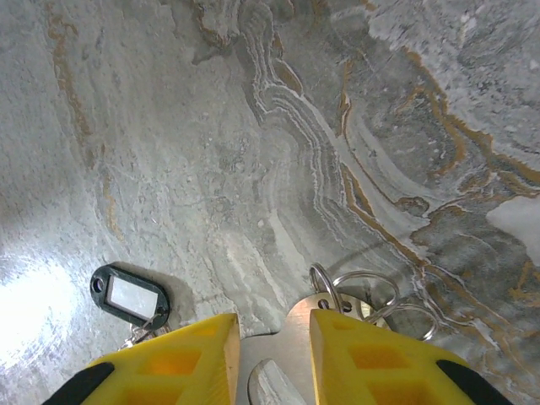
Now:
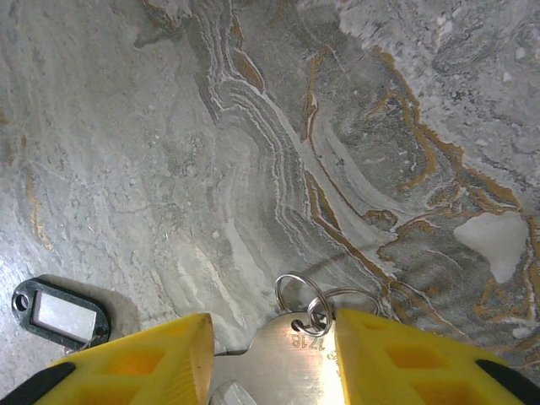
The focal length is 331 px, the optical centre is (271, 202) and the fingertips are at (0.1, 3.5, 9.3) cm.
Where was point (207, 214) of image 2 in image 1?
[253, 205]
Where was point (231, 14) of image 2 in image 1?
[273, 30]
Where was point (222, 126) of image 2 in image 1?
[266, 126]
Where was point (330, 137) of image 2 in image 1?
[362, 132]
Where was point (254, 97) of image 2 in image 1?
[293, 100]
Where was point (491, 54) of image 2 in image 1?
[516, 44]
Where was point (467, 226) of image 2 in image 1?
[500, 210]
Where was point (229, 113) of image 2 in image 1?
[271, 115]
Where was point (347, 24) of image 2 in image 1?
[375, 29]
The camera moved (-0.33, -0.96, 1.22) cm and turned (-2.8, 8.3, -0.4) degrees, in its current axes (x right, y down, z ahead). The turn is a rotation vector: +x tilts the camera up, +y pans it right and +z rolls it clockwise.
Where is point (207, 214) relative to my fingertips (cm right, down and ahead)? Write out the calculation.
In image 1: (253, 205)
Lens distortion: small
Without the rotation = (253, 205) rotated by (2.8, -8.3, 0.4) degrees = (204, 188)
Disparity in y = 188 - 214 = -26 px
Pixels from centre = 188 - 202 = -14 px
Depth = (focal length × move down - pixels from centre × move ahead) / disparity = (331 × (-0.96) - (-14) × 1.22) / (-26) = (-317.76 - (-17.08)) / (-26) = -300.68 / (-26) = 11.6 cm
Right of the camera = (x - centre x) × depth / focal length = (207 - 271) × 11.6 / 331 = -2.2 cm
Down from the camera = (y - centre y) × depth / focal length = (214 - 202) × 11.6 / 331 = 0.4 cm
Offset = (right, down, depth) - fingertips = (-2.2, 0.4, 11.6) - (0.1, 3.5, 9.3) = (-2.3, -3.1, 2.3) cm
Between the fingers? no
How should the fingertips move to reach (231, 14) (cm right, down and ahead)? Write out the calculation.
In image 1: (273, 30)
Lens distortion: small
Without the rotation = (273, 30) rotated by (2.8, -8.3, 0.4) degrees = (225, 7)
Disparity in y = 7 - 14 = -7 px, too small to triangulate
Depth by eye ≈ 10.8 cm
Right of the camera = (x - centre x) × depth / focal length = (231 - 271) × 10.8 / 331 = -1.3 cm
Down from the camera = (y - centre y) × depth / focal length = (14 - 202) × 10.8 / 331 = -6.1 cm
Offset = (right, down, depth) - fingertips = (-1.3, -6.1, 10.8) - (0.1, 3.5, 9.3) = (-1.4, -9.6, 1.5) cm
Between the fingers? no
